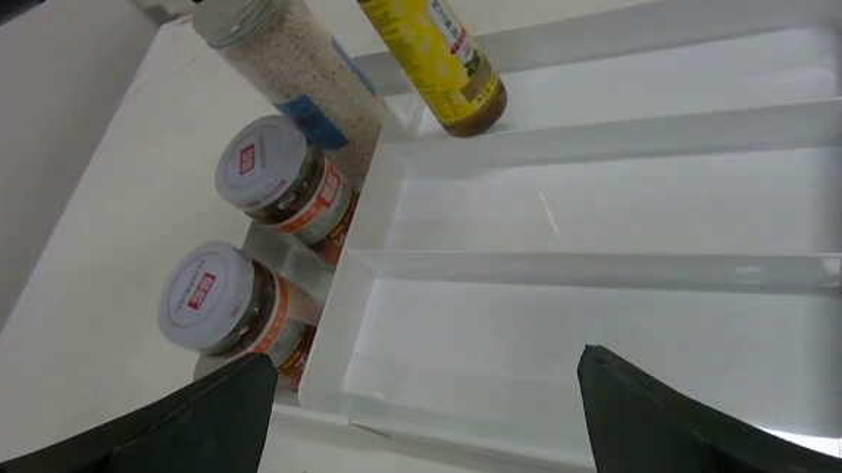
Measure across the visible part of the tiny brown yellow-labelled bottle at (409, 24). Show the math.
Real span ≈ 3.8 cm
Opposite edges: (385, 41), (445, 1)
Apparent span = √((445 − 385)² + (41 − 1)²) = 72 px
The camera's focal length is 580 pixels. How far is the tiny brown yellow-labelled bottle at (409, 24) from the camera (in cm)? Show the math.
Depth = focal length × real span ÷ apparent span = 580 × 3.8 ÷ 72 = 30.6 cm
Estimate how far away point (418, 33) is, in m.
0.306
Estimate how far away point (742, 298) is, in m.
0.274
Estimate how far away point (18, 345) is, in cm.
57.7
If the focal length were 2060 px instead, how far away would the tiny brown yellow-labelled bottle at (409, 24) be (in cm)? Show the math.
Depth = focal length × real span ÷ apparent span = 2060 × 3.8 ÷ 72 = 108.7 cm
